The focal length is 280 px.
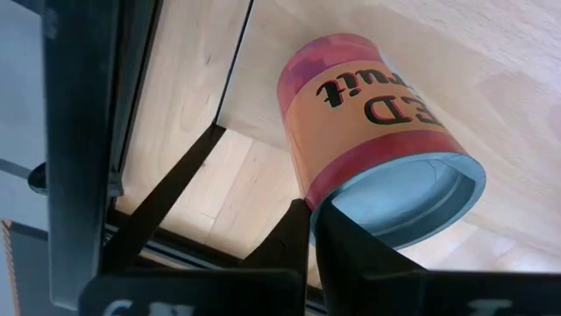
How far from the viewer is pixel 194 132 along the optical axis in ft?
0.788

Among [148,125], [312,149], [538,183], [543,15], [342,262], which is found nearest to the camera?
[342,262]

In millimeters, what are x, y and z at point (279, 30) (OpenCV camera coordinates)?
(-2, -74, 161)

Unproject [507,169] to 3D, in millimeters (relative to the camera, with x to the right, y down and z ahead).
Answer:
(154, 6, 193)

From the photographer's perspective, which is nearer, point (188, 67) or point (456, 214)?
point (456, 214)

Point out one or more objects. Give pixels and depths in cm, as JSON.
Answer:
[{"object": "can", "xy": [368, 123], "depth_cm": 9.7}]

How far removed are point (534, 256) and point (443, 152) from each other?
0.916 feet

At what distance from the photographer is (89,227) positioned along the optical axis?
0.063m

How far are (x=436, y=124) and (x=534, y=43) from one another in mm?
115

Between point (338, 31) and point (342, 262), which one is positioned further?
point (338, 31)

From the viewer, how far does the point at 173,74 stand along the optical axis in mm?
218

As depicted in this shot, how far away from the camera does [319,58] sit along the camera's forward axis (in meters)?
0.132

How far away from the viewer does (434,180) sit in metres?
0.117

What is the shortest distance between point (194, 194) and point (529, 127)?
266mm

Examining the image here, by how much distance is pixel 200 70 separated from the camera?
215mm

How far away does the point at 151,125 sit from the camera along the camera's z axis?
9.42 inches

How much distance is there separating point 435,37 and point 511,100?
64 millimetres

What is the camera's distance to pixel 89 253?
0.067 meters
